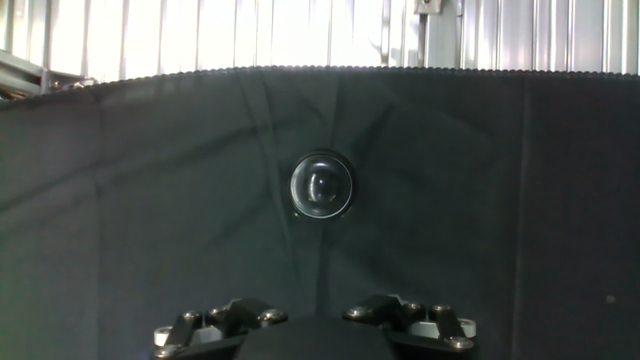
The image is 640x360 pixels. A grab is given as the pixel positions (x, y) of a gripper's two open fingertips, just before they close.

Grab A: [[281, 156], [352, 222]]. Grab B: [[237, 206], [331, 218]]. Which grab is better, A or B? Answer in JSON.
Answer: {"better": "A", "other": "finger_hits_object"}

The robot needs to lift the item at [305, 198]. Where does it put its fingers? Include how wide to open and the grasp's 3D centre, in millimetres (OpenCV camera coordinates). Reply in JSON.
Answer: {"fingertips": [[277, 186], [364, 186]], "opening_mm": 77, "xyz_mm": [-1, 9, 399]}

